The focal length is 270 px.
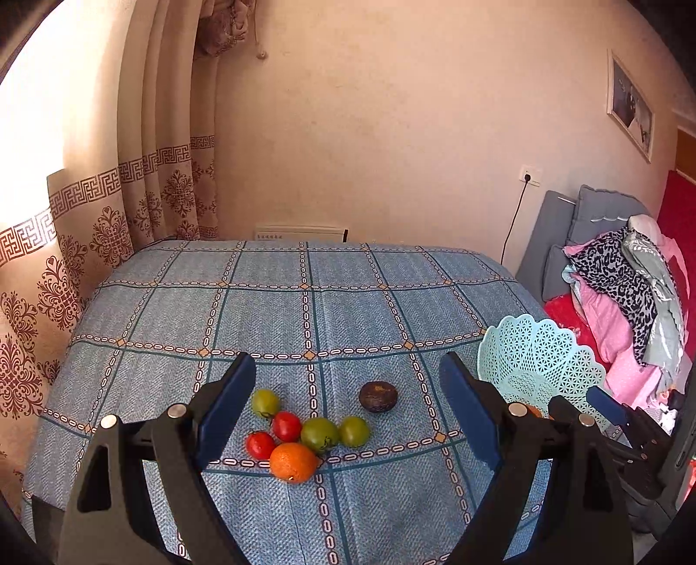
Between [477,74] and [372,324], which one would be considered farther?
[477,74]

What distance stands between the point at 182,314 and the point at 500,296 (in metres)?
0.524

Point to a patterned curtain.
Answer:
(108,217)

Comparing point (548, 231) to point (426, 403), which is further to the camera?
point (548, 231)

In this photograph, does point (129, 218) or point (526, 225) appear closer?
point (129, 218)

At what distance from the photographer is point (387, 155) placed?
1.030 m

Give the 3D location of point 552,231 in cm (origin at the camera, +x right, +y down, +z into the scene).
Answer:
(121.1, -31.7, 119.7)

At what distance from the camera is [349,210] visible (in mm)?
1153

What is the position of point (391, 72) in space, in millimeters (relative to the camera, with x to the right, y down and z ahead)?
(189, -861, 817)

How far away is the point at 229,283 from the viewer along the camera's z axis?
38.9 centimetres

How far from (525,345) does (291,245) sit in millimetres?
458

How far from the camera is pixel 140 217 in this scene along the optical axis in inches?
18.83

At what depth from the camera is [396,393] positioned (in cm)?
25.2

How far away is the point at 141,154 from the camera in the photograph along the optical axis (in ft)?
1.371

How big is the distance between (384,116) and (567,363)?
1051 millimetres

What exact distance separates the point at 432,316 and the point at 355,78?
97.0 centimetres

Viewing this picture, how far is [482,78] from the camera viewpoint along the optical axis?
0.825 m

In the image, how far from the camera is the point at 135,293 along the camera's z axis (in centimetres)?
33.2
